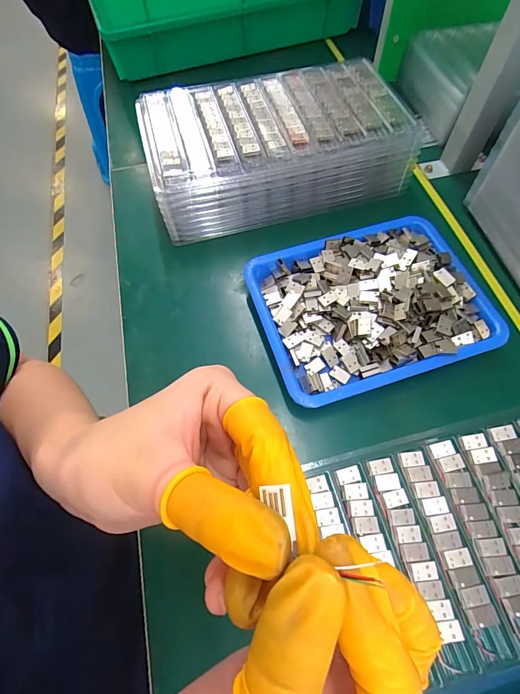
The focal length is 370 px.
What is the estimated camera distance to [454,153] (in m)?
0.454

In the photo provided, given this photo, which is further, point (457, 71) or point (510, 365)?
point (457, 71)

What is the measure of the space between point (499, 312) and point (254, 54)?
1.957 feet

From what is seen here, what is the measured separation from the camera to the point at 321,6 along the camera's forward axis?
1.850ft

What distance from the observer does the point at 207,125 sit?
1.367ft

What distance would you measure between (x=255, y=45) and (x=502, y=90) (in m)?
0.439

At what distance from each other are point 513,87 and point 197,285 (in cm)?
39.7

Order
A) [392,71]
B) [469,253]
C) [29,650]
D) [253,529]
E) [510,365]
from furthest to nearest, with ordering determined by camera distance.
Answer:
[392,71], [469,253], [510,365], [29,650], [253,529]

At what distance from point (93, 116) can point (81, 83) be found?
127 millimetres

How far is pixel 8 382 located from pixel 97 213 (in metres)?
1.384

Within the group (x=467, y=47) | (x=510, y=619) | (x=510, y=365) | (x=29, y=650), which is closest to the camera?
(x=29, y=650)

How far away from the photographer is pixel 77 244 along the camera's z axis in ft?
4.903

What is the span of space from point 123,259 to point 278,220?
0.625 ft

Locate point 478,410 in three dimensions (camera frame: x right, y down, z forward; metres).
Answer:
(0.195, 0.057, 0.328)

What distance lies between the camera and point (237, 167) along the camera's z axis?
378mm

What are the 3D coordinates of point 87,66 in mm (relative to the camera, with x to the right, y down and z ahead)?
(-600, -978, 1278)

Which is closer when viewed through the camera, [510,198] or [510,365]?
[510,365]

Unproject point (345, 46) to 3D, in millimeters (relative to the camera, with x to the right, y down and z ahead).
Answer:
(148, -522, 637)

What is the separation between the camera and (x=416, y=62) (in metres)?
0.522

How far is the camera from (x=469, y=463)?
0.306m

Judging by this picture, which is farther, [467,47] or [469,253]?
[467,47]

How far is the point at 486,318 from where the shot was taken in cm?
35.0

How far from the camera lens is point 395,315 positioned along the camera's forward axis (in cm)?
34.4
